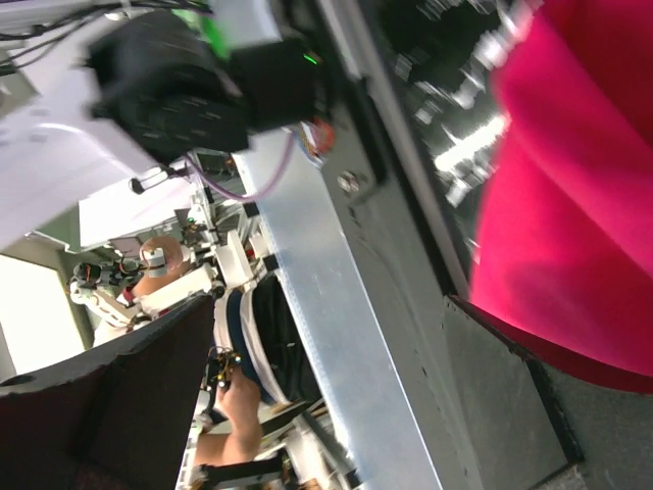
[request] The gripper must shift which way to line up with the red cloth at (563, 273), left or right?
[reply] Right
[request] the depth at the red cloth at (563, 273)? Round it. Write numbers in words.
[reply] Thirteen centimetres
